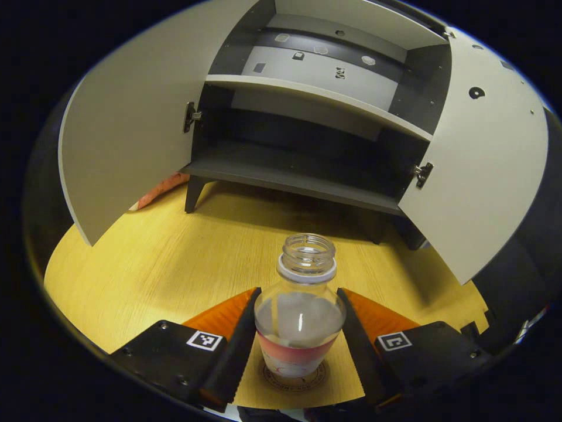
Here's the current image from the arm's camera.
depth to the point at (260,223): 392 millimetres
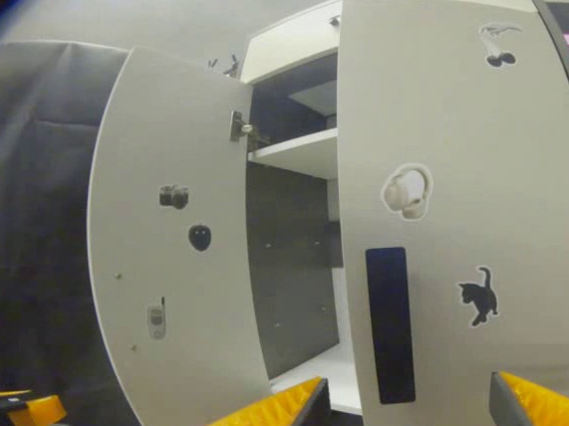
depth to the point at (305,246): 661 millimetres
